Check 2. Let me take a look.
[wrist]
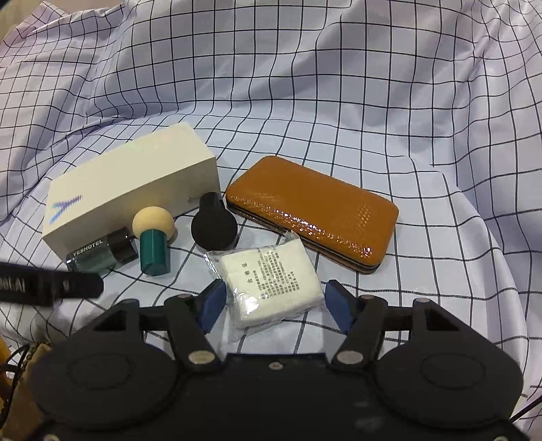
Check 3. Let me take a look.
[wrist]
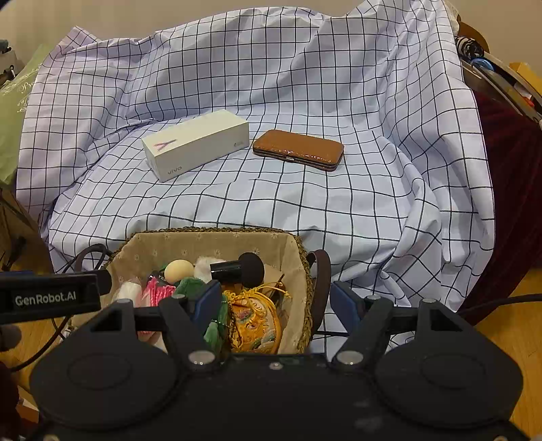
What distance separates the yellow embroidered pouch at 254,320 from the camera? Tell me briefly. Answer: Its depth is about 221 millimetres.
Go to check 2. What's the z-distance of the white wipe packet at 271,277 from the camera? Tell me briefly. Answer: Depth: 138 millimetres.
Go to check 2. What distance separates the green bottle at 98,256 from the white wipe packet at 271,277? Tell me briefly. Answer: About 154 millimetres.
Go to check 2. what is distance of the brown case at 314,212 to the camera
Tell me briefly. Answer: Depth: 209 millimetres.
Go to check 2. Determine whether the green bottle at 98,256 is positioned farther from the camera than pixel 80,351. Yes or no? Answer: Yes
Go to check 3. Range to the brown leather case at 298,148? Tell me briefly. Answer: Estimated at 409 millimetres.
